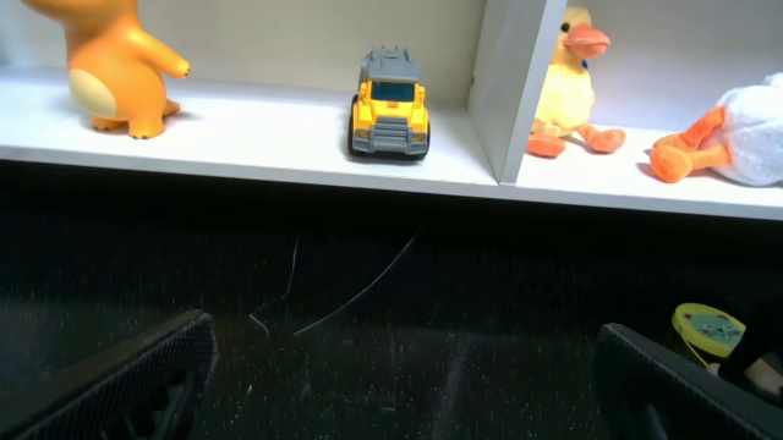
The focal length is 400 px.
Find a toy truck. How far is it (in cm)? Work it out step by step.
Location: (389, 115)
Opposite edges: (388, 155), (394, 49)
Size in the image = √((394 - 388)² + (155 - 49)²) = 106 px
Real size ≈ 8.1 cm
Distance = focal length · real size / size in the image = 400 · 8.1 / 106 = 30.6 cm
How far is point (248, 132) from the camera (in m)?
0.339
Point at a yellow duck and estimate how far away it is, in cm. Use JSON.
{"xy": [567, 102], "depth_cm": 34.2}
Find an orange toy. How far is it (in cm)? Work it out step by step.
Location: (118, 56)
Opposite edges: (68, 79), (150, 35)
Size in the image = √((150 - 68)² + (79 - 35)²) = 93 px
Real size ≈ 6.5 cm
Distance = focal length · real size / size in the image = 400 · 6.5 / 93 = 28.0 cm
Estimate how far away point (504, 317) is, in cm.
30.9
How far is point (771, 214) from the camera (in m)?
0.298
